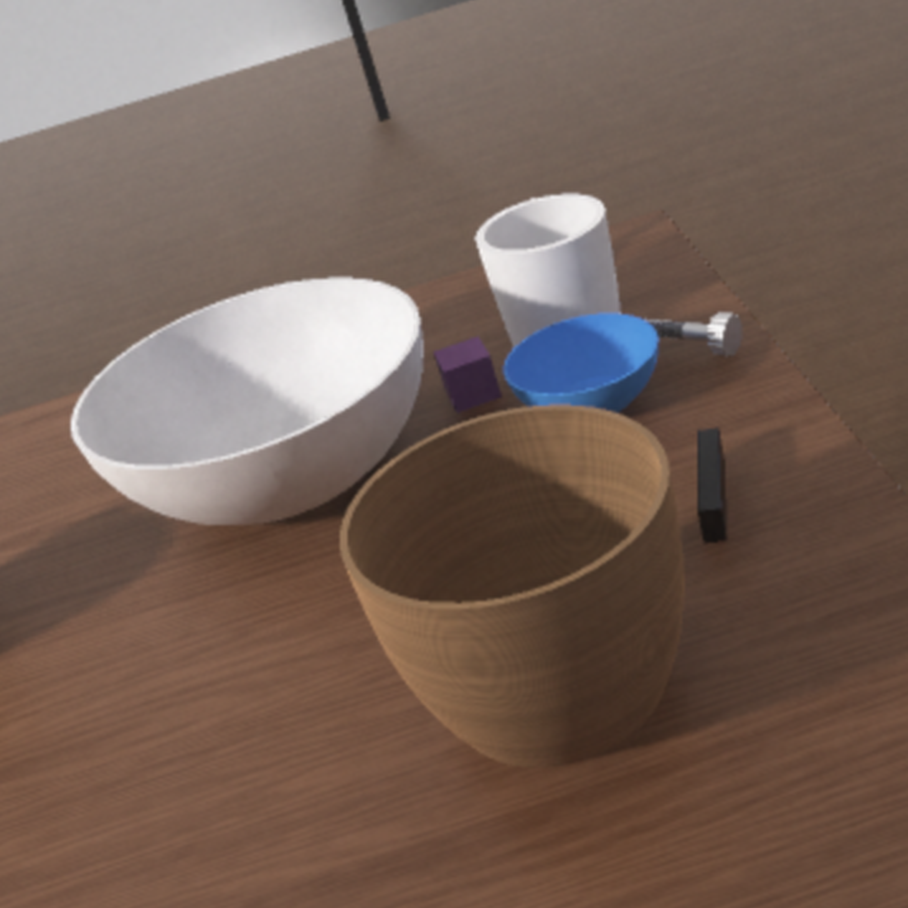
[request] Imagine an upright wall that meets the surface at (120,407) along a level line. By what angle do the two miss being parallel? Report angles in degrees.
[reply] 18
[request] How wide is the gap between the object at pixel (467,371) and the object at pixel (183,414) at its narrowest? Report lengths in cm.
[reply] 1.8
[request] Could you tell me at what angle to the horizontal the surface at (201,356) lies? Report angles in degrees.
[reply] 69
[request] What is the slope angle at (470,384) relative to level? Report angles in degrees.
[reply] 90
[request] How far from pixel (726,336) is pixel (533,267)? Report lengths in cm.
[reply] 11.8
